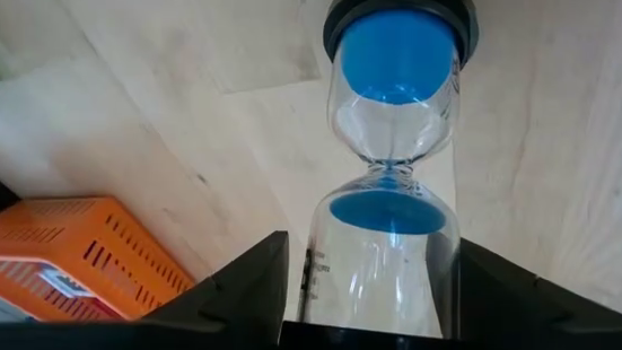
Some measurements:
Question: What's the camera's distance to the spot at [124, 297] (centimetres)?
Answer: 24.0 centimeters

Question: What's the camera's distance to the spot at [348, 79] (centimetres)?
Answer: 10.2 centimeters

Question: What's the camera's distance to the spot at [38, 274] (centimetres)?
Answer: 28.5 centimeters

Question: What's the camera's distance to the spot at [611, 209] (centimetres)?
Answer: 15.9 centimeters

Question: What's the camera's distance to the spot at [378, 201] (centimetres)?
Answer: 8.3 centimeters

